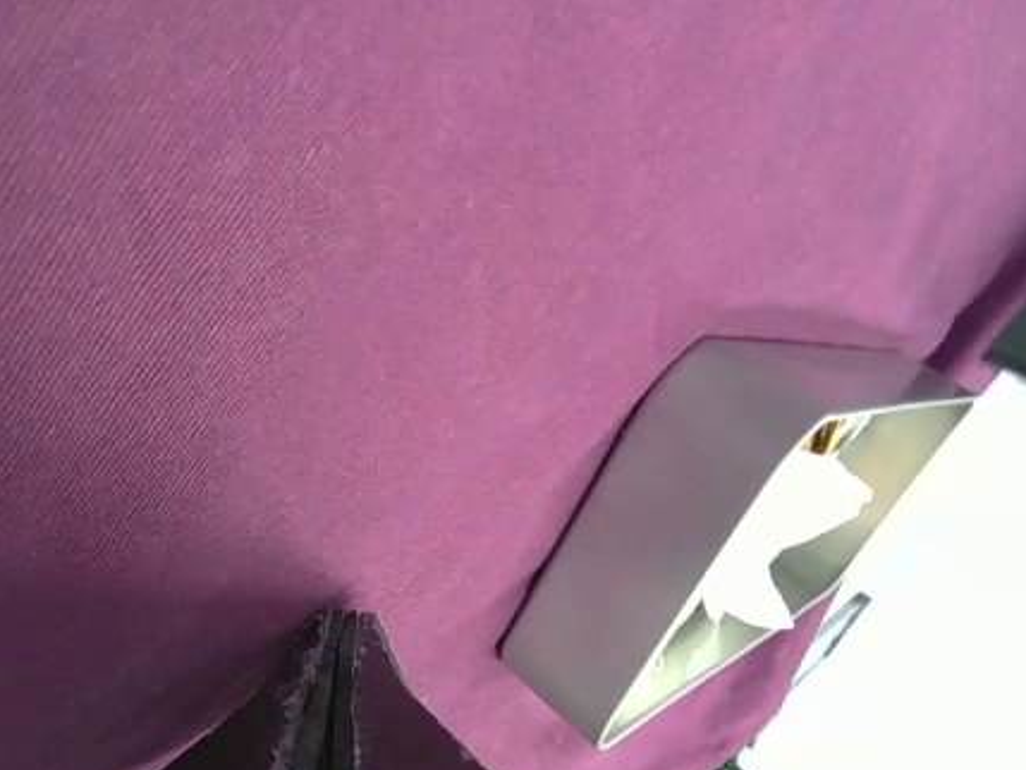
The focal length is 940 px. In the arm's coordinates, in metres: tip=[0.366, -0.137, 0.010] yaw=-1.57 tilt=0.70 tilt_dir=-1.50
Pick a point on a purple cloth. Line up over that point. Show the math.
Purple cloth: at (137, 276)
Spot straight below the gripper: (344, 618)
Error right in the image ≈ -0.023 m
Error up in the image ≈ 0.076 m
Image right, in the arm's axes = (cos(yaw), sin(yaw)) = (cos(-1.57), sin(-1.57)) = (0.001, -1.000)
Image up, in the arm's axes = (-sin(yaw), cos(yaw)) = (1.000, 0.001)
Move = error right × image right + error up × image up = -0.023 × (0.001, -1.000) + 0.076 × (1.000, 0.001) = (0.076, 0.023) m
Target = tip + move = (0.366, -0.137) + (0.076, 0.023) = (0.442, -0.114) m
Distance to move = √(0.076² + 0.023²) = 0.079 m
Already lined up (within 0.02 m)? 0.079 ≥ 0.02, so no
